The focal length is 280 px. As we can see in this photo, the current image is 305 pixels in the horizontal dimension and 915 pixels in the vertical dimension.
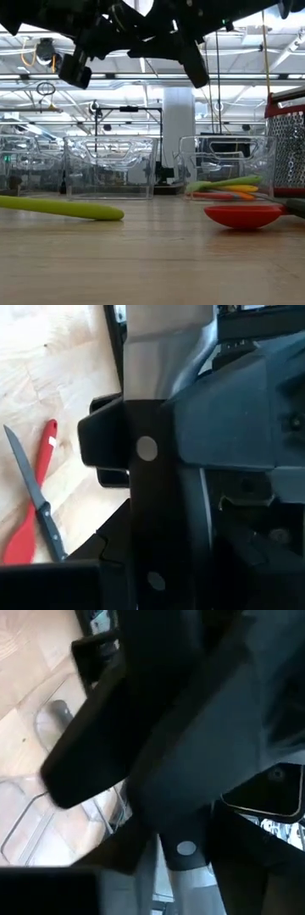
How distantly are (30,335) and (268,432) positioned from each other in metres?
0.336

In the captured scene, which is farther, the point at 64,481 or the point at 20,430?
the point at 64,481

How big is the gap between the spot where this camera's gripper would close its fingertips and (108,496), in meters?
0.413

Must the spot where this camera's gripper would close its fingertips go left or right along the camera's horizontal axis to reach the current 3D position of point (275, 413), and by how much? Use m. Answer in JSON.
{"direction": "right", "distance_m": 0.030}

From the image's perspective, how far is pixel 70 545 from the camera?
40.4cm

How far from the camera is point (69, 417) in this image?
398 mm

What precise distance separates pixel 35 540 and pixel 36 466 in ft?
0.298

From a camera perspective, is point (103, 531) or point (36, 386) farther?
point (36, 386)

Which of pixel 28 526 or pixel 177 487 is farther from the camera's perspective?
pixel 28 526

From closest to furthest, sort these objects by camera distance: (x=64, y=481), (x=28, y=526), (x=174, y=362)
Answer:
(x=174, y=362)
(x=28, y=526)
(x=64, y=481)

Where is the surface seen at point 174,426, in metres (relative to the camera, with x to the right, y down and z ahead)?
(0.005, -0.008, 0.068)

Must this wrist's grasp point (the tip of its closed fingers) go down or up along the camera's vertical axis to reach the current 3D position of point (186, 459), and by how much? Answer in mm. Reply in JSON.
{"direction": "up", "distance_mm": 20}

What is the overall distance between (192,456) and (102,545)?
0.032 m

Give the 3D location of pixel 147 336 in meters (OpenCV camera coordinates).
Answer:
(-0.001, -0.030, 0.068)

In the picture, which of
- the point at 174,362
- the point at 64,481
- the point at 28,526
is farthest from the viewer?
the point at 64,481

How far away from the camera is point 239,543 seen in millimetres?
69

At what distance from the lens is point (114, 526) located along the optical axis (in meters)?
0.078

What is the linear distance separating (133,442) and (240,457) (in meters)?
0.030

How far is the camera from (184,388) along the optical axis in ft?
0.229

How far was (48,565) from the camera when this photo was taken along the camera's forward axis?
0.035 m

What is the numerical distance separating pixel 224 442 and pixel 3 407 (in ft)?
0.935

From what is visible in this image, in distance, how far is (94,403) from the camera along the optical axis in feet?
0.531

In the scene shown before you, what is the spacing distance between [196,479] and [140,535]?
2.1 cm

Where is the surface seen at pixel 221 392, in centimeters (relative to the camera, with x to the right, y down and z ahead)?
(1.8, -1.7, 7.1)

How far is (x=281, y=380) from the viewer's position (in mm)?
79

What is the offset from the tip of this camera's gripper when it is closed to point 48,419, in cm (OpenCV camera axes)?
(-14.3, -7.0, 24.6)

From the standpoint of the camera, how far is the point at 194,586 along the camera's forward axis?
0.071 m
